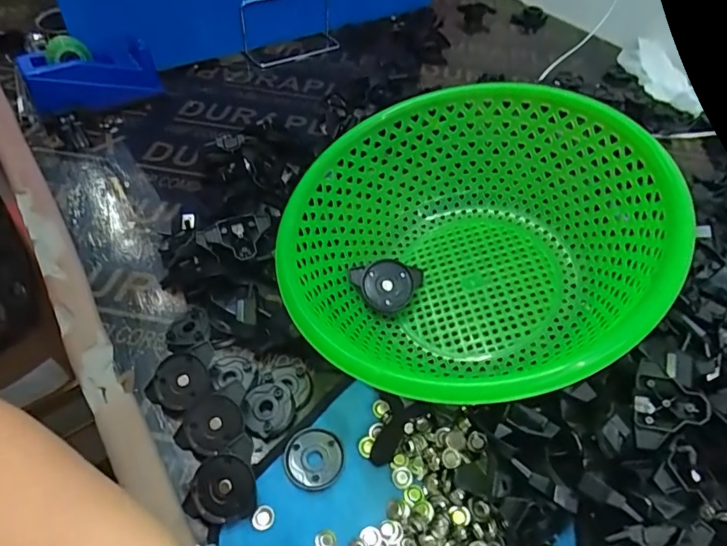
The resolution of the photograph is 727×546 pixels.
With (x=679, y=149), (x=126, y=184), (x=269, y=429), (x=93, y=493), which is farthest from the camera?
(x=679, y=149)

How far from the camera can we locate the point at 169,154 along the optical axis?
570mm

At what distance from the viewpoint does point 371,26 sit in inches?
30.04

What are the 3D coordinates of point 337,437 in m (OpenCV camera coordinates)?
(-0.019, 0.122, 0.364)

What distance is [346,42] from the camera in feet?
2.427

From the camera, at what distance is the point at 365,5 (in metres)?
0.770

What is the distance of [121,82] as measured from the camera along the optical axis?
0.594 metres

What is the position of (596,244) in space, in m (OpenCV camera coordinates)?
(0.175, -0.021, 0.368)

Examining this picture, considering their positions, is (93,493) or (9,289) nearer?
(93,493)

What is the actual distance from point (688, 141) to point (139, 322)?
0.677 m

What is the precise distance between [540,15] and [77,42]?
2.242 ft

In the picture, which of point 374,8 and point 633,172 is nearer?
point 633,172

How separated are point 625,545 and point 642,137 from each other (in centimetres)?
25.5

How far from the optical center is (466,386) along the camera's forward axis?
0.259 meters

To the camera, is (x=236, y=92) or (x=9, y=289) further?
(x=236, y=92)

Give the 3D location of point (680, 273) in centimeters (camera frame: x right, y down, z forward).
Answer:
(17.1, 0.0, 26.3)

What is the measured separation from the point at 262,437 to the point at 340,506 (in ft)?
0.249

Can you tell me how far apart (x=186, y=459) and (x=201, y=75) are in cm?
53.6

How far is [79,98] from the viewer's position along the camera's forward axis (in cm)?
59.5

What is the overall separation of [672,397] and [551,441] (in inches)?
3.37

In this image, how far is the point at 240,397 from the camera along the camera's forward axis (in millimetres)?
363

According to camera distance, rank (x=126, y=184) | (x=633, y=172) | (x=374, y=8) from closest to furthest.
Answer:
1. (x=633, y=172)
2. (x=126, y=184)
3. (x=374, y=8)

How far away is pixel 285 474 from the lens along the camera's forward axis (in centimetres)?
34.6
